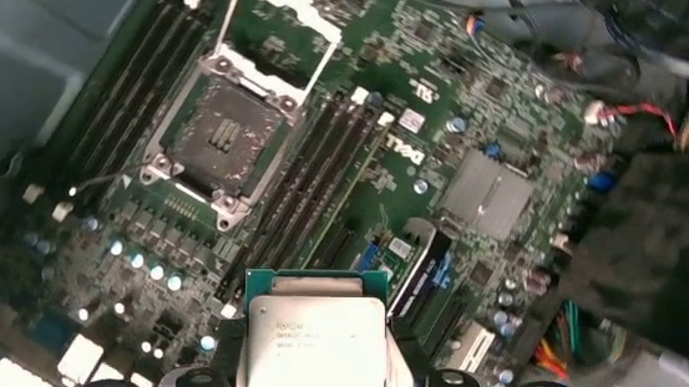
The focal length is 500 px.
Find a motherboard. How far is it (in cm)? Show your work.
Position in the image: (278, 113)
Edges: (87, 83), (525, 362)
Span in the image = √((525 − 87)² + (362 − 83)²) = 519 px
Actual span ≈ 31.2 cm
Depth = focal length × actual span / span in the image = 500 × 31.2 / 519 = 30.1 cm
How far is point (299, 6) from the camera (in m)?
0.257
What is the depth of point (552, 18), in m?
0.312
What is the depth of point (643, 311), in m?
0.223
